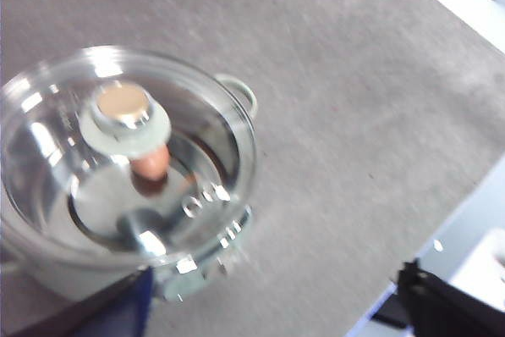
1. Is the arm lined up on the egg at pixel (150, 167), give or take 0.051 m? Format: JSON
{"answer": false}
2. Where do I need to move, side to side and up and down, to be pointing at the lid at pixel (90, 118), in meters? Format: JSON Positive means left and down.
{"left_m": 0.147, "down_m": -0.025}
3. What is the depth gap between the gripper fingertips and the egg at pixel (150, 167), along the approach direction only, in meters? Format: JSON
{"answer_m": 0.238}
4. What advance is still needed to bring the fingertips level with the lid at pixel (90, 118), in meters? Format: JSON
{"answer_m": 0.194}
